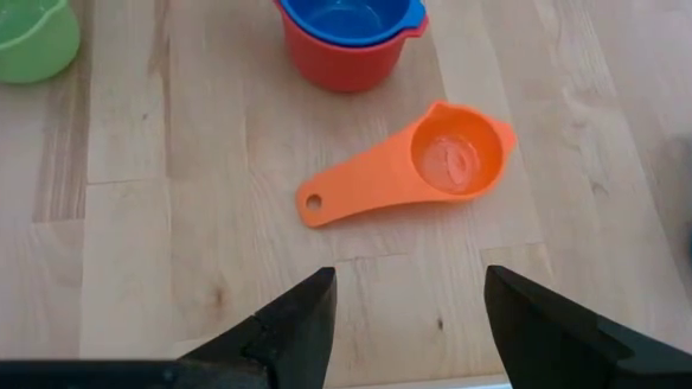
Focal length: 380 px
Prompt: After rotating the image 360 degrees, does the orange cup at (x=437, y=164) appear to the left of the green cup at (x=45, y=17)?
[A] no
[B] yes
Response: [A]

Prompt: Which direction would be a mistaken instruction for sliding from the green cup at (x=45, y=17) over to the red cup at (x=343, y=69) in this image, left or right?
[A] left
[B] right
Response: [A]

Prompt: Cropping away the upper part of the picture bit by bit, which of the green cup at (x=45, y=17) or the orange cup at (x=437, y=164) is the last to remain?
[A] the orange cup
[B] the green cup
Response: [A]

